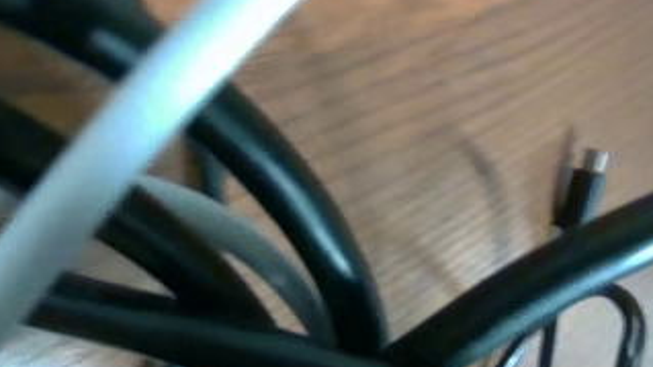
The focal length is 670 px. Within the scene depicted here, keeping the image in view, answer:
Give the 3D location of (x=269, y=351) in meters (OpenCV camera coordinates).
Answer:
(-0.006, 0.019, 0.072)

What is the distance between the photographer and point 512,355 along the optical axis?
20.8cm

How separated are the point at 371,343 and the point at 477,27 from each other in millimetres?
123

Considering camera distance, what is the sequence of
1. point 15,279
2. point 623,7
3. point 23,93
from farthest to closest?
point 623,7
point 23,93
point 15,279

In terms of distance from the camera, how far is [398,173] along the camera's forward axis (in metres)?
0.167

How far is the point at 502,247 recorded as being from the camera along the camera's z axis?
8.03 inches

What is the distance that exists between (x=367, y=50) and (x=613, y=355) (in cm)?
18.9

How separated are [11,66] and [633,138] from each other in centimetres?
22.1

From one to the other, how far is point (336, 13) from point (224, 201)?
0.049m

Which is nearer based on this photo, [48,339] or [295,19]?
[48,339]

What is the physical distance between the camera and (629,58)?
0.240 m

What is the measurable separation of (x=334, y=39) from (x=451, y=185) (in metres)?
0.057

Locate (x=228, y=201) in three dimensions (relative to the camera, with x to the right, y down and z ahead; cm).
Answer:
(-1.9, 0.4, 12.8)

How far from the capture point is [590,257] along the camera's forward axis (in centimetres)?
6.8

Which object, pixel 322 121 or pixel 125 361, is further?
pixel 322 121

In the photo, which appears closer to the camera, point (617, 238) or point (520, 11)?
point (617, 238)

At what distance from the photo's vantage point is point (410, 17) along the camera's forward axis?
162 mm

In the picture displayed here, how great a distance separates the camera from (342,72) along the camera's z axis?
15.0cm

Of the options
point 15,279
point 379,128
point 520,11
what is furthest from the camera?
point 520,11

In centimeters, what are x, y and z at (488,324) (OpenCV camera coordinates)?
(1.7, 1.5, 7.0)

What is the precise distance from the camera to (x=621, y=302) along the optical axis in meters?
0.244

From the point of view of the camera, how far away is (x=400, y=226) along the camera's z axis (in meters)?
0.170
